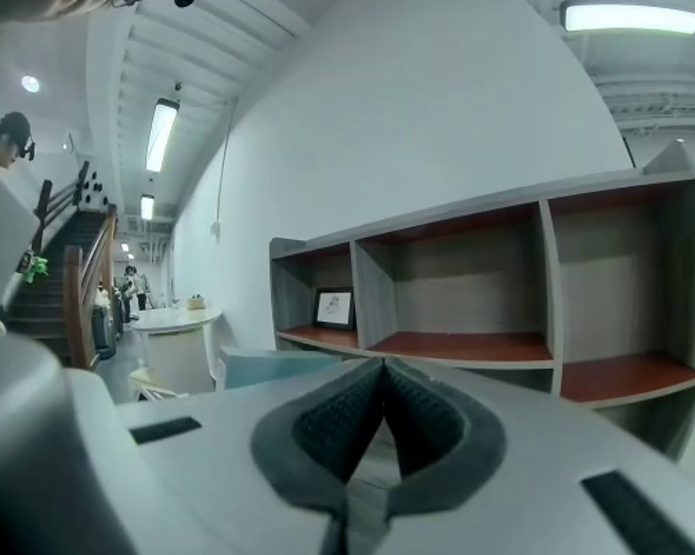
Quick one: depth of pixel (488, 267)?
33.1 centimeters

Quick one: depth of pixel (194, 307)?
141.3 centimeters

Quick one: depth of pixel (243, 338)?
109.2 centimeters

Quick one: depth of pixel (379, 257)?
42.5 centimeters

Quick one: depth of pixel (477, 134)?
32.2 centimeters

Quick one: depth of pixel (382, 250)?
43.6 centimeters

